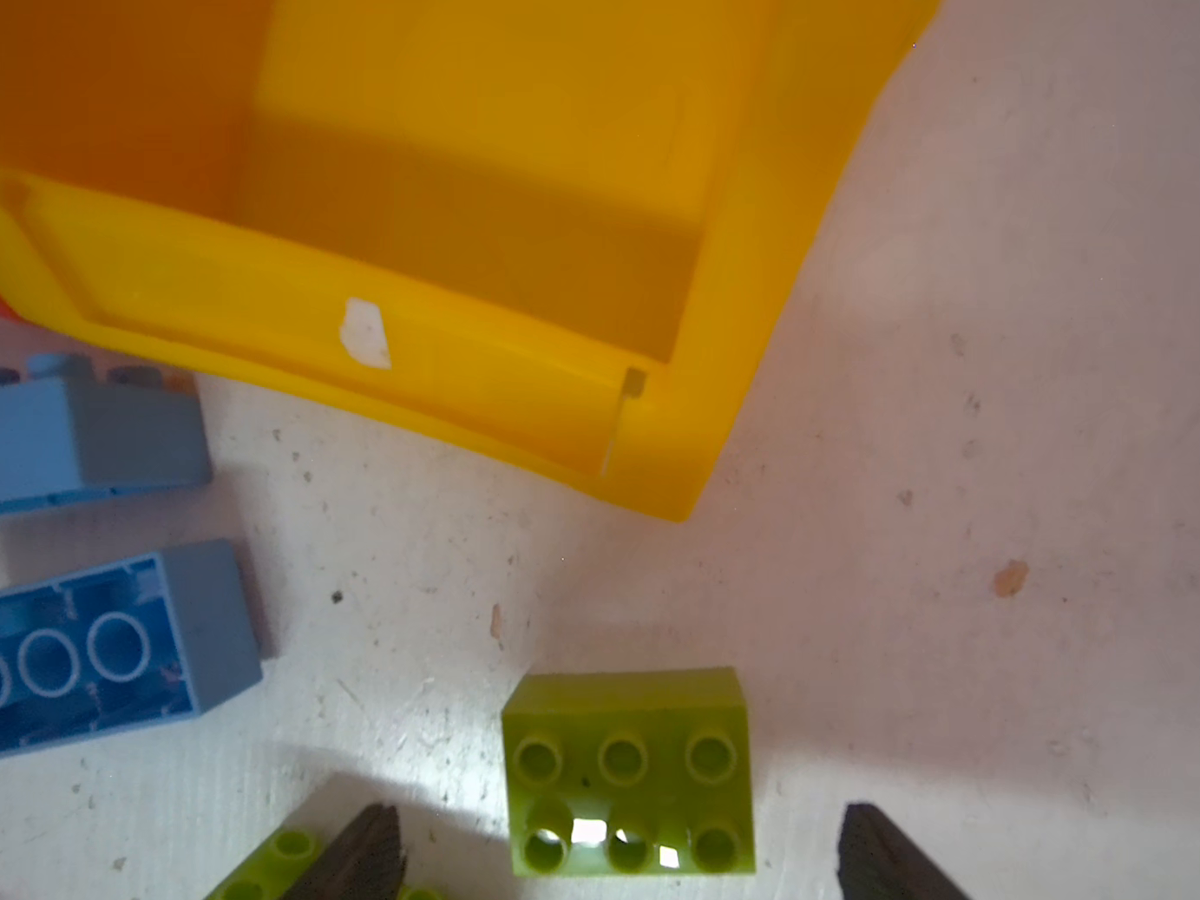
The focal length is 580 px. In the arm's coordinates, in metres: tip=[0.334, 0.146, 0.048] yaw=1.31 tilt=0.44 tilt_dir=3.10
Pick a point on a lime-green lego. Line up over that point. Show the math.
Lime-green lego: pixel (627, 770)
Where the gripper would land: (615, 780)
Offset right in the picture ≈ 0.002 m
Offset up in the picture ≈ 0.001 m
Picture right, in the arm's axes = (cos(yaw), sin(yaw)) = (cos(1.31), sin(1.31)) = (0.258, 0.966)
Picture up, in the arm's axes = (-sin(yaw), cos(yaw)) = (-0.966, 0.258)
Move = offset right × picture right + offset up × picture up = 0.002 × (0.258, 0.966) + 0.001 × (-0.966, 0.258) = (0.000, 0.002) m
Goal = tip + move = (0.334, 0.146) + (0.000, 0.002) = (0.334, 0.148) m
Length of the move = √(0.000² + 0.002²) = 0.002 m
Lined up before the move (within 0.02 m)? 0.002 < 0.02, so yes
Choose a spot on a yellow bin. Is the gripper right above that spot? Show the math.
Yellow bin: pixel (389, 347)
Where the gripper would land: (615, 780)
Offset right in the picture ≈ -0.032 m
Offset up in the picture ≈ 0.073 m
Picture right, in the arm's axes = (cos(yaw), sin(yaw)) = (cos(1.31), sin(1.31)) = (0.258, 0.966)
Picture up, in the arm's axes = (-sin(yaw), cos(yaw)) = (-0.966, 0.258)
Move = offset right × picture right + offset up × picture up = -0.032 × (0.258, 0.966) + 0.073 × (-0.966, 0.258) = (-0.079, -0.012) m
Goal = tip + move = (0.334, 0.146) + (-0.079, -0.012) = (0.255, 0.134) m
Length of the move = √((-0.079)² + (-0.012)²) = 0.080 m
Lined up (within 0.02 m)? 0.080 ≥ 0.02, so no
